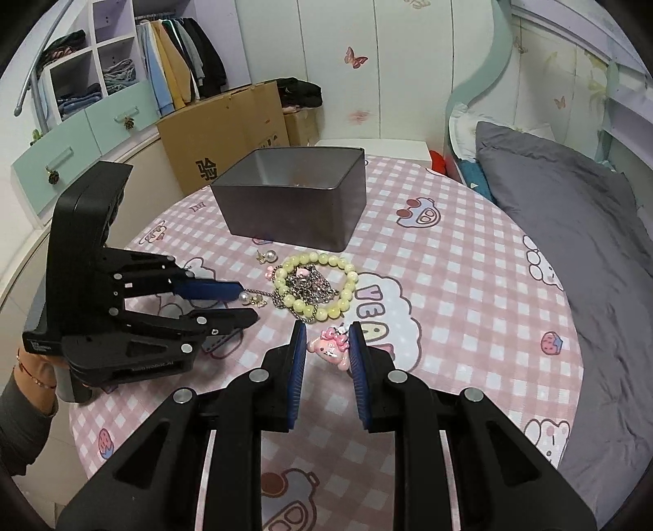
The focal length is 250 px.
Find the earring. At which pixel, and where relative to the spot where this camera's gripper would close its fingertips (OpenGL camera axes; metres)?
(246,297), offset (-0.068, 0.010, -0.077)

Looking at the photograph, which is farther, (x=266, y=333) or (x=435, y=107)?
(x=435, y=107)

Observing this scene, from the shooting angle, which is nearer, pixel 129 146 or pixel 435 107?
pixel 129 146

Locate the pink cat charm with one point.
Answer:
(331, 350)

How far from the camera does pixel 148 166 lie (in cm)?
79.7

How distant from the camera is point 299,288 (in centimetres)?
20.5

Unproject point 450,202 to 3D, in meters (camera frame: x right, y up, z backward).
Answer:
(0.152, 0.078, -0.274)

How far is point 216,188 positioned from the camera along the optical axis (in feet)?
0.759

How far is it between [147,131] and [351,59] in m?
1.065

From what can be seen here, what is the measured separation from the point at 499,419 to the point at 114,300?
0.193m

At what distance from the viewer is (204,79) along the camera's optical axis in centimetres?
95.0

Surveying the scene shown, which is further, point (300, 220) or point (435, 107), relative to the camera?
point (435, 107)

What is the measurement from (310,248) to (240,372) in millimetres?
132

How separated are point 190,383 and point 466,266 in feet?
0.823

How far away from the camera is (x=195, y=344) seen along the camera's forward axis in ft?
0.429

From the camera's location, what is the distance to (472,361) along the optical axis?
14.5 centimetres

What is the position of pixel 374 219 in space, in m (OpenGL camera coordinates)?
(0.052, 0.050, -0.264)

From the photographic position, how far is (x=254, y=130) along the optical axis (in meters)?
0.787

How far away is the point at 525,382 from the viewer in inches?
4.84
